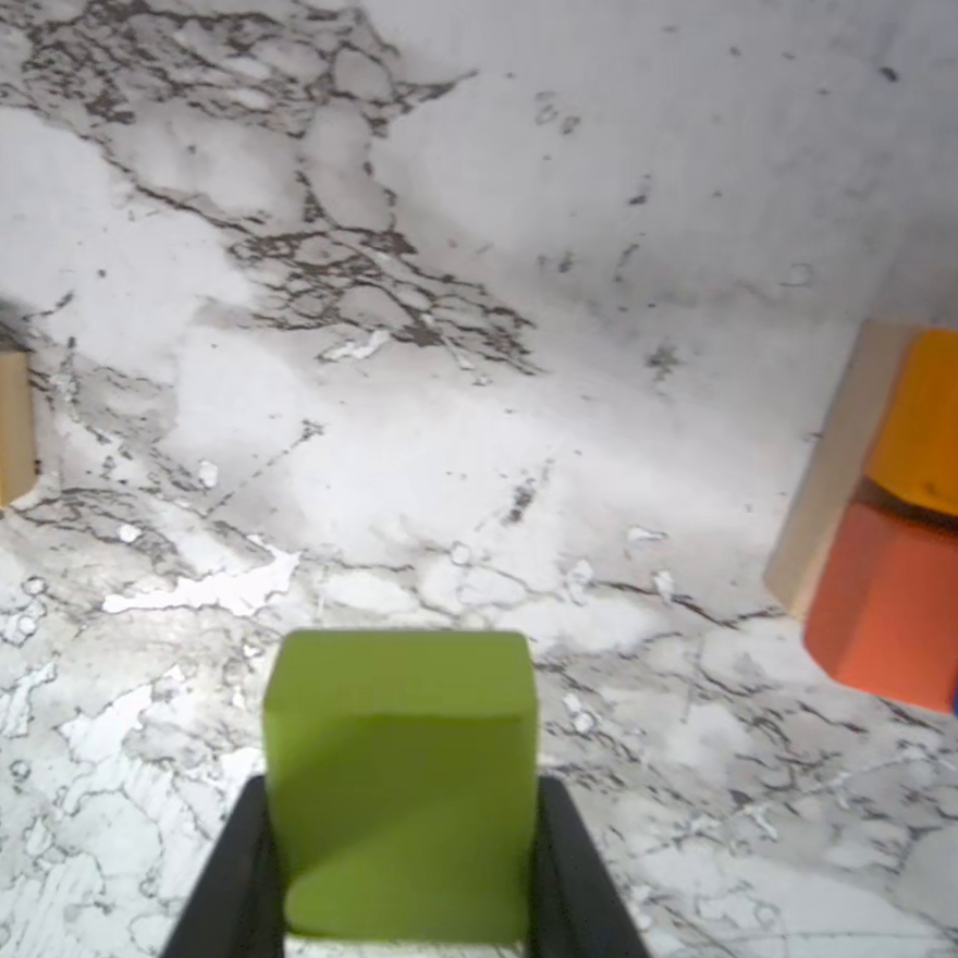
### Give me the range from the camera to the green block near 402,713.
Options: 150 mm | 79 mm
79 mm

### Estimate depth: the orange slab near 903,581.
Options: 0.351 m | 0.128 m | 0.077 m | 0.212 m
0.128 m

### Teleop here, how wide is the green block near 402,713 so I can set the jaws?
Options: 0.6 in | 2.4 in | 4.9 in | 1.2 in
1.2 in

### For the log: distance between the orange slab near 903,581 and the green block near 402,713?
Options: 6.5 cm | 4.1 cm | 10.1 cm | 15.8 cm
10.1 cm

